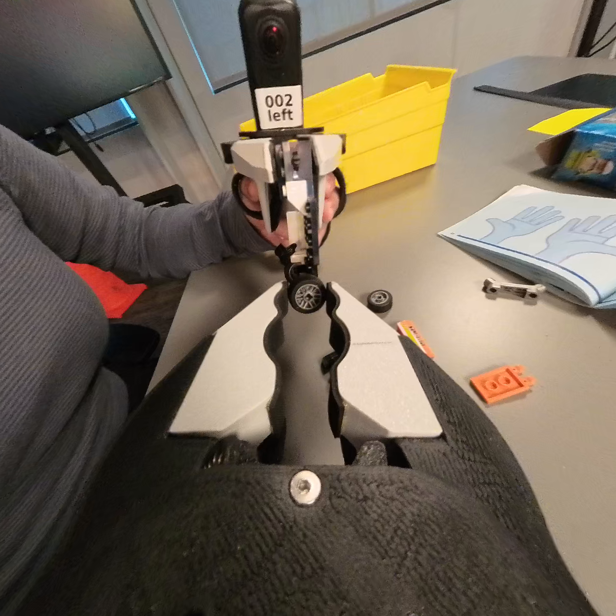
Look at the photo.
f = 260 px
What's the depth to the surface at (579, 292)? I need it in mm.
Roughly 173 mm.
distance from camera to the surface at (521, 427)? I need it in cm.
Approximately 14.2 cm.
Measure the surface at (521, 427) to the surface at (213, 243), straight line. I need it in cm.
That's roughly 35.2 cm.
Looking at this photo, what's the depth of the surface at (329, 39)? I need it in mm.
The camera is 2187 mm from the surface at (329, 39).
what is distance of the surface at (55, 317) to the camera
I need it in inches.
I'd say 8.9 in.
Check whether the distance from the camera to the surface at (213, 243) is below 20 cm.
no
